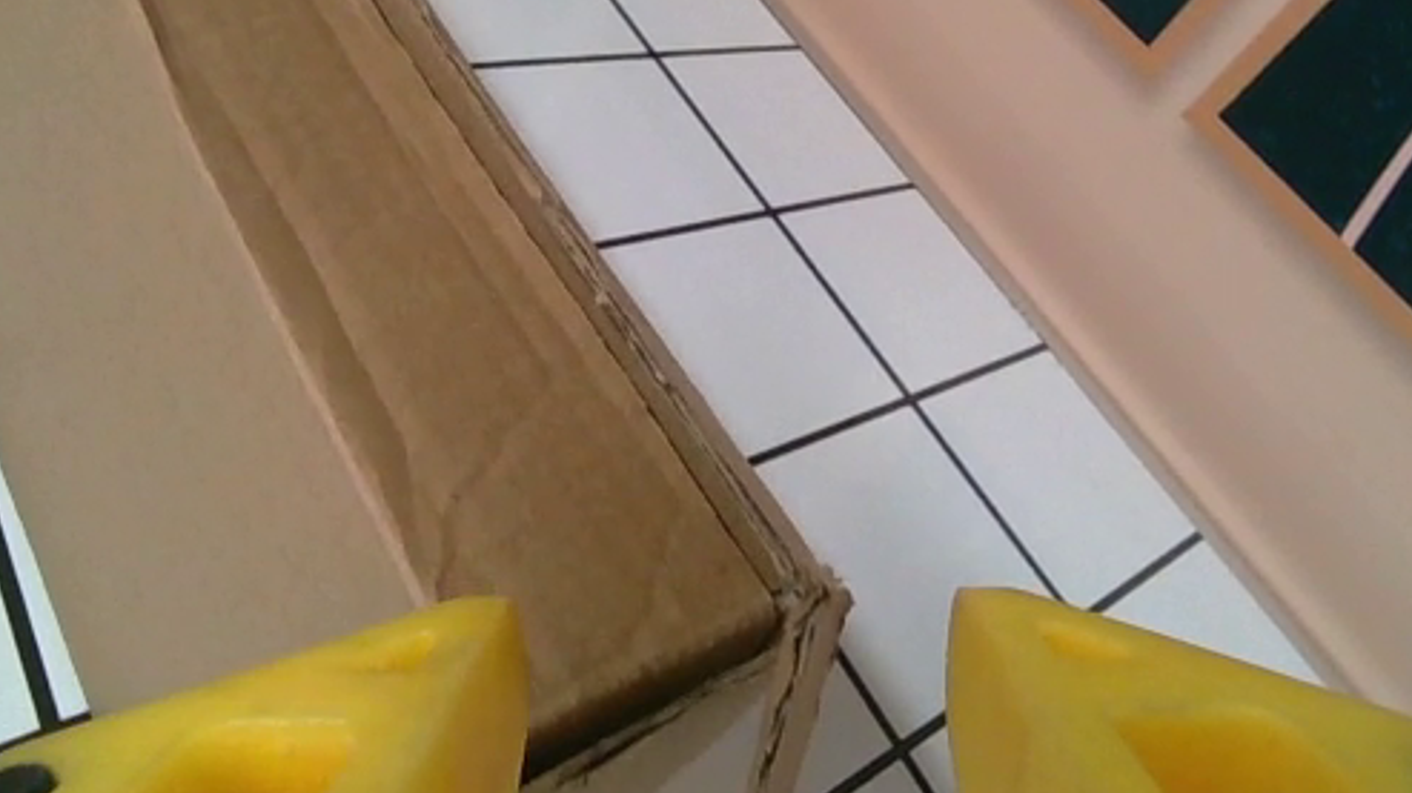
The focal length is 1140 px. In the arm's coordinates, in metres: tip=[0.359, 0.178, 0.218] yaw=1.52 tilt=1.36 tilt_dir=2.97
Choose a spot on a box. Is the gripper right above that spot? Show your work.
Box: at (230, 170)
Spot straight below the gripper: below the picture
Error right in the picture ≈ -0.060 m
Error up in the picture ≈ 0.089 m
Picture right, in the arm's axes = (cos(yaw), sin(yaw)) = (cos(1.52), sin(1.52)) = (0.051, 0.999)
Picture up, in the arm's axes = (-sin(yaw), cos(yaw)) = (-0.999, 0.051)
Move = error right × picture right + error up × picture up = -0.060 × (0.051, 0.999) + 0.089 × (-0.999, 0.051) = (-0.092, -0.055) m
Goal = tip + move = (0.359, 0.178) + (-0.092, -0.055) = (0.267, 0.123) m
Distance to move = √((-0.092)² + (-0.055)²) = 0.107 m
Lined up (within 0.02 m)? 0.107 ≥ 0.02, so no
